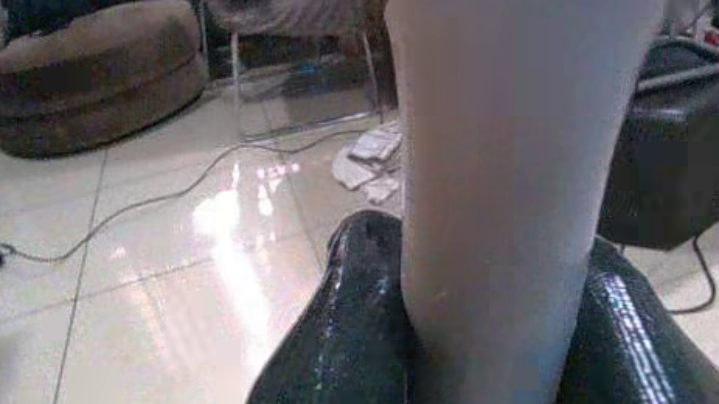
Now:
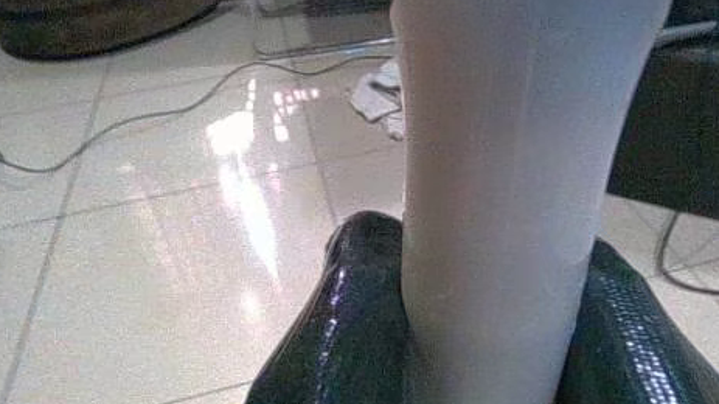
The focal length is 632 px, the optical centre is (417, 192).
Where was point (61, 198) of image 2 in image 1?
[73, 283]
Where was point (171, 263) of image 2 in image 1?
[181, 332]
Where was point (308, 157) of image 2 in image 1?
[293, 228]
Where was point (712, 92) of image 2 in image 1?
[639, 141]
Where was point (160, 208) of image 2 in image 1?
[164, 286]
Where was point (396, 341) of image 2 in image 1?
on the gripper
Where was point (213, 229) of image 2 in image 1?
[216, 298]
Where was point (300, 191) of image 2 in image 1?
[292, 258]
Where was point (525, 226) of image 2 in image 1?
moved
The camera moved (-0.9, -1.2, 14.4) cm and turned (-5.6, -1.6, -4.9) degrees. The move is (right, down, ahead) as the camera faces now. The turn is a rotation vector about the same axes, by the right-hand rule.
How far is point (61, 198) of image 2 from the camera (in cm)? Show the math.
Same point in image 1: (73, 283)
Lens distortion: small
Without the rotation = (73, 283) rotated by (5.6, 1.6, 4.9) degrees = (94, 192)
Shift in x = 94 − 61 = 33 px
Pixels from centre = 94 − 417 = -323 px
Depth = (focal length × move right − pixels from centre × move ahead) / shift = (632 × (-0.9) − (-323) × 14.4) / 33 = (-568.8 − (-4651.2)) / 33 = 4082.4 / 33 = 123.7 cm
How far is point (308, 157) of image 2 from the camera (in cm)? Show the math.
Same point in image 1: (293, 228)
Lens distortion: small
Without the rotation = (293, 228) rotated by (5.6, 1.6, 4.9) degrees = (311, 156)
Shift in x = 311 − 308 = 3 px, too small to triangulate
Depth by eye ≈ 128.7 cm
